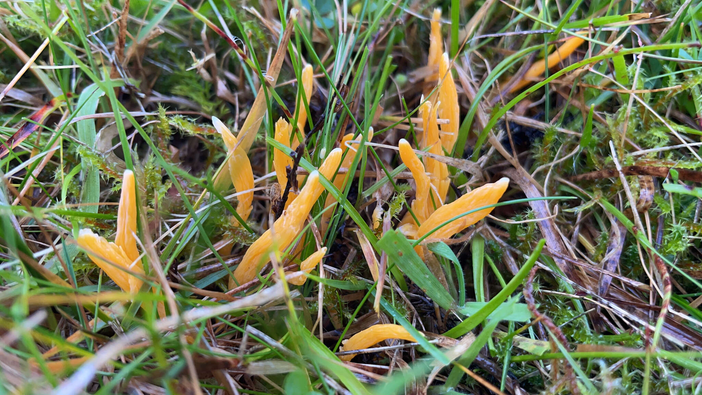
gripper aperture needed for the curved fungus club at (286,221)? Answer: 0.6 centimeters
So which is further, the curved fungus club at (286,221) or the broad green leaf at (88,140)? Answer: the broad green leaf
